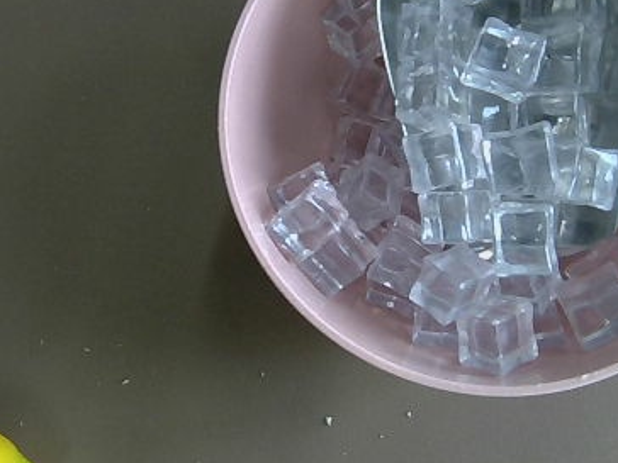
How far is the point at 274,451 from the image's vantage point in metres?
0.369

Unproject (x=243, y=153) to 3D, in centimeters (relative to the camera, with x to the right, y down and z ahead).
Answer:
(-2.5, -3.0, 30.3)

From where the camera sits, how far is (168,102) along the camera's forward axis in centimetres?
39.1

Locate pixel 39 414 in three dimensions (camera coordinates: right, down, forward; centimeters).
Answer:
(-12.9, 8.8, 37.5)

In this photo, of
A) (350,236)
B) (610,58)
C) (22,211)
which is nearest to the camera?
(610,58)

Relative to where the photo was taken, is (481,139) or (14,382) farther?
(14,382)

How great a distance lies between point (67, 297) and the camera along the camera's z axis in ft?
1.252

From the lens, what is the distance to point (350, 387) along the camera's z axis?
37.0cm

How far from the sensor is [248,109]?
0.309 m

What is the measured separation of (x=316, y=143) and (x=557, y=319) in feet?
0.435

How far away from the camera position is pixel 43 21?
1.310 feet

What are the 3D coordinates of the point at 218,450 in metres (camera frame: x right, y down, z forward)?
(-0.043, 0.103, 0.370)

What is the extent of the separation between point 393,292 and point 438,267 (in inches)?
1.69

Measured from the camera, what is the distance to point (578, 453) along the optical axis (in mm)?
363

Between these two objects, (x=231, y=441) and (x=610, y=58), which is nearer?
(x=610, y=58)

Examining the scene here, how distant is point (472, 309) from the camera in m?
0.297

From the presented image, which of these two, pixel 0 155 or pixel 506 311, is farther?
pixel 0 155

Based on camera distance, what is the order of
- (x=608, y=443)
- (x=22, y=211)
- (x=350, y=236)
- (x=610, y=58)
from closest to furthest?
(x=610, y=58) < (x=350, y=236) < (x=608, y=443) < (x=22, y=211)

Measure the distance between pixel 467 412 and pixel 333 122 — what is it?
5.84 inches

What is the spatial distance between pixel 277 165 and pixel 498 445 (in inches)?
6.46

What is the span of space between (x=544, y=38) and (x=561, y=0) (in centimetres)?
1.6

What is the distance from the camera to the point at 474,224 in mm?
293

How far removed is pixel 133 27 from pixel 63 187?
8.9cm
